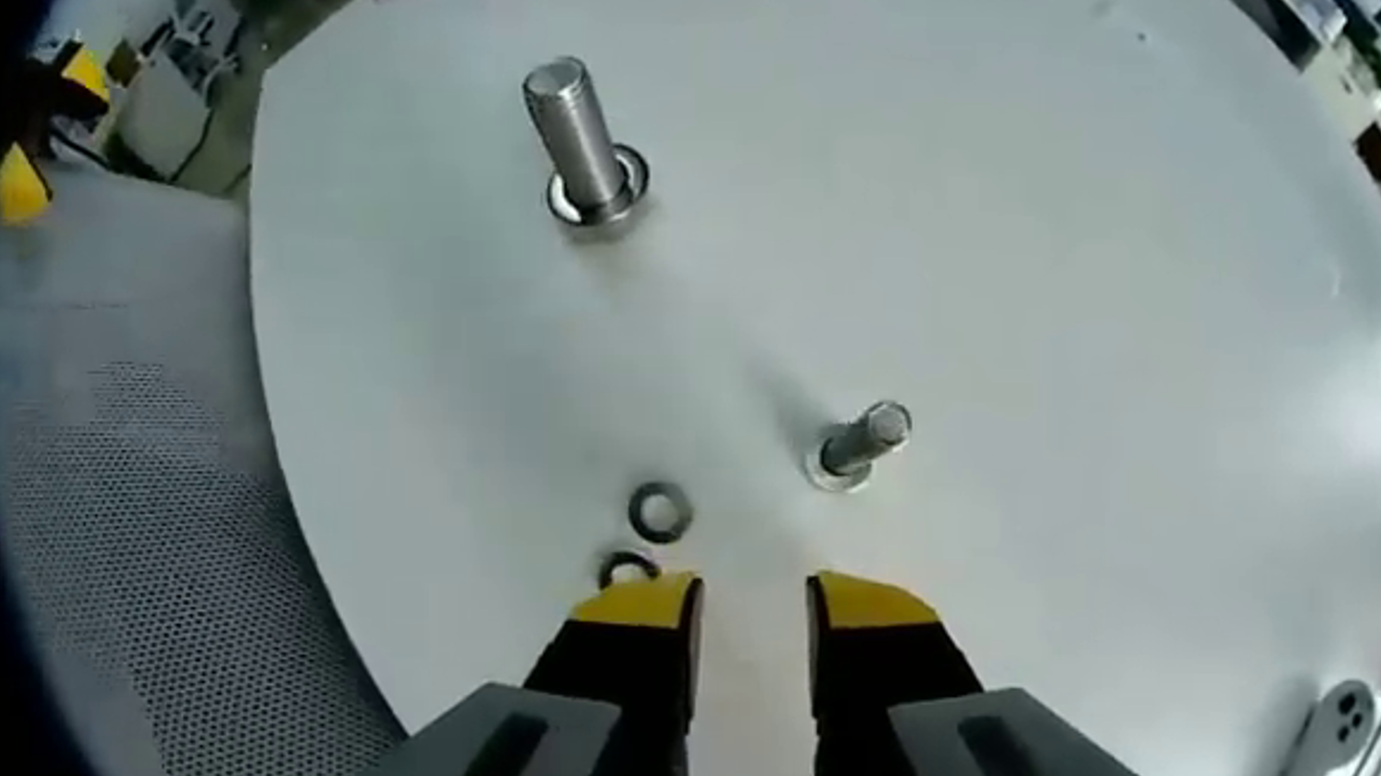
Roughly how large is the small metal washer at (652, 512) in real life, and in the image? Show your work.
True size ≈ 1.9 cm
Edge pixels: (629, 512), (694, 512)
Apparent size = 694 − 629 = 65 px
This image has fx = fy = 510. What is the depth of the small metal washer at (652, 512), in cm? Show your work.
Distance from the camera = focal length × true size ÷ apparent size = 510 × 1.9 ÷ 65 = 14.9 cm
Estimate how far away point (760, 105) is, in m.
0.193
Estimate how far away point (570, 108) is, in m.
0.119
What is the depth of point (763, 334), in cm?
16.1
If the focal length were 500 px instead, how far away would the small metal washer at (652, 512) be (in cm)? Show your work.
Distance from the camera = focal length × true size ÷ apparent size = 500 × 1.9 ÷ 65 = 14.6 cm
